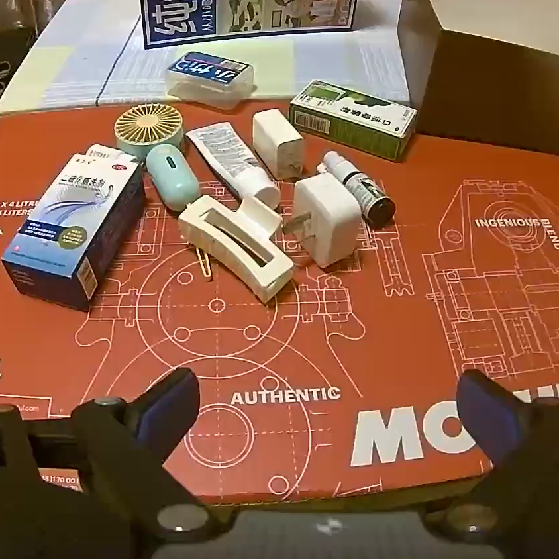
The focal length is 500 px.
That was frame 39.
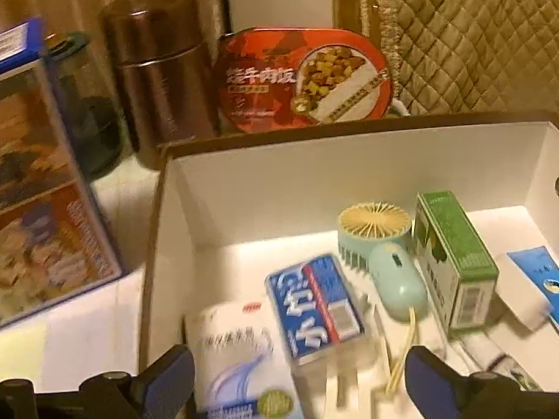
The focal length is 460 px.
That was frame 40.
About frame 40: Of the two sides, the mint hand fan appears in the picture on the right.
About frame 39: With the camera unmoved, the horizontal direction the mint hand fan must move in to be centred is right.
